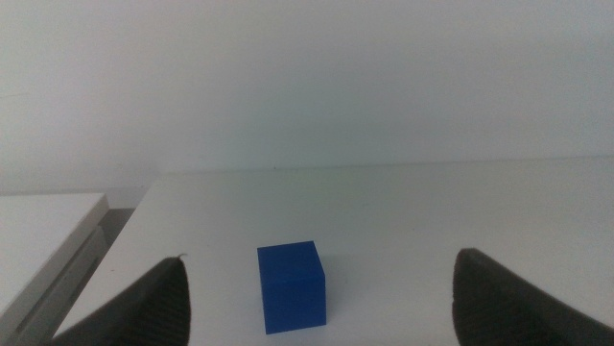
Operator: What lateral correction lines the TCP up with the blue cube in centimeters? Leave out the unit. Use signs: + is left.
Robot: +1.5
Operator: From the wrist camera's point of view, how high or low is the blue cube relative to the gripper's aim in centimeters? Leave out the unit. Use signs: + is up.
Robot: -12.5
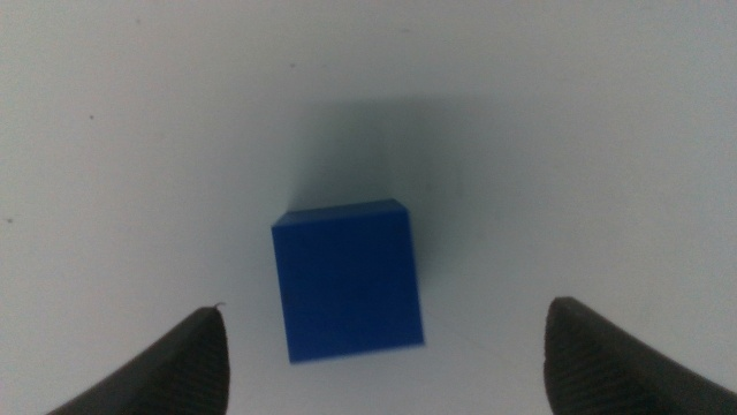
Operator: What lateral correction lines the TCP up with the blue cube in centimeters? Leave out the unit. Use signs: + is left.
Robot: +1.1
